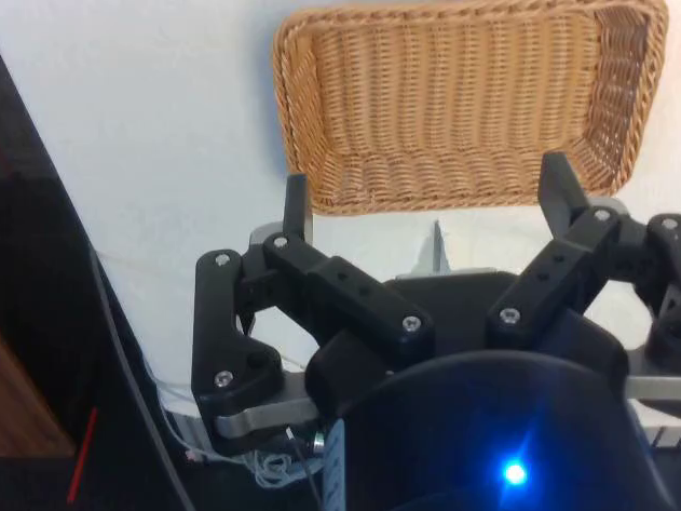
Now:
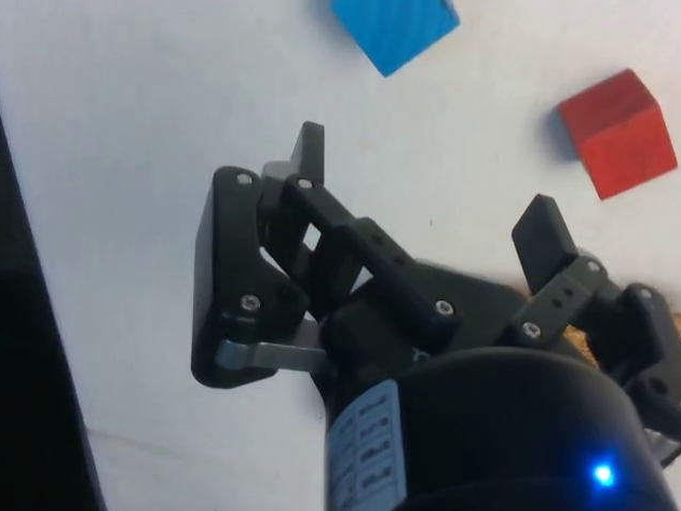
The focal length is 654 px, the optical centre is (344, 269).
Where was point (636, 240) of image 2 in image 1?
out of view
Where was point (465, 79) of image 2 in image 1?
out of view
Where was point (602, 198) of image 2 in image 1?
out of view
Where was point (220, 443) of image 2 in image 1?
[207, 229]
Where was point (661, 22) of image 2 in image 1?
out of view
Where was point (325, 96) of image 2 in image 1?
out of view
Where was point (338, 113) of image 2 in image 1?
out of view
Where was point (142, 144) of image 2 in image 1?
out of view
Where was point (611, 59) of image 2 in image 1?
out of view
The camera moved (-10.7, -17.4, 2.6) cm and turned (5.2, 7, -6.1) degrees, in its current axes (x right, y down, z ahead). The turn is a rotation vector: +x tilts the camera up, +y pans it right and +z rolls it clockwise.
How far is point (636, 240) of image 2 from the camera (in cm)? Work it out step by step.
Same point in image 1: out of view, so can't triangulate
Depth ≈ 49.8 cm
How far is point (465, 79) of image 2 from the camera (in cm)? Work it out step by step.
Same point in image 1: out of view, so can't triangulate
Depth ≈ 41.2 cm
